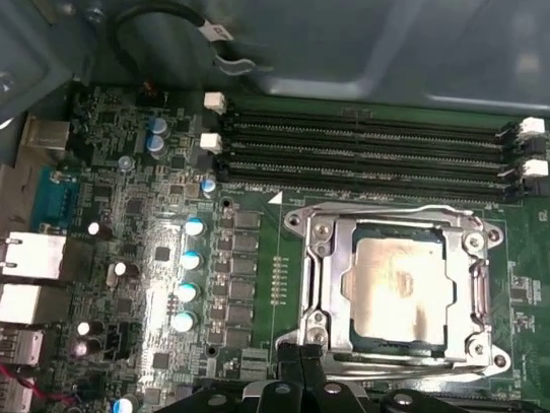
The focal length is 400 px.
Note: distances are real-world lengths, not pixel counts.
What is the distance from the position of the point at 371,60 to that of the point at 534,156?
0.288 ft

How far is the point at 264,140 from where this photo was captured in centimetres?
19.4

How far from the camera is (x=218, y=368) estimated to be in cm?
17.2

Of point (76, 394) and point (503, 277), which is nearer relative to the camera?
point (76, 394)

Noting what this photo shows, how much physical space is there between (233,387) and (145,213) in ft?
0.284

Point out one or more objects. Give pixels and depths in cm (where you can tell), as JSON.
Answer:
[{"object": "silvery cpu cover", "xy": [463, 254], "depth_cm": 18.0}, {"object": "thin wire lever", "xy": [387, 208]}]

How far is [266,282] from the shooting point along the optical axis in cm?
18.1

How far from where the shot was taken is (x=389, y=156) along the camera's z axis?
195mm

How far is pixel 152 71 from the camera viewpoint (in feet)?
0.619

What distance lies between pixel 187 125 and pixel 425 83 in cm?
11.5

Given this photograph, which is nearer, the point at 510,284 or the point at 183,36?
the point at 183,36

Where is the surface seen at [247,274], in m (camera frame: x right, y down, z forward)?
(-0.012, 0.030, 0.178)

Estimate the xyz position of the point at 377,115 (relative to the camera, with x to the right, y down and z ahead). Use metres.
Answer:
(0.051, -0.045, 0.200)

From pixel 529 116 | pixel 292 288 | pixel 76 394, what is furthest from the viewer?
pixel 529 116

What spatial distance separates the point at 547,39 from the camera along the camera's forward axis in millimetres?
151

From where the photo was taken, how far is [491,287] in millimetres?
184

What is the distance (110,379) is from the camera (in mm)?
170

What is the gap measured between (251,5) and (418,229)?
4.69 inches
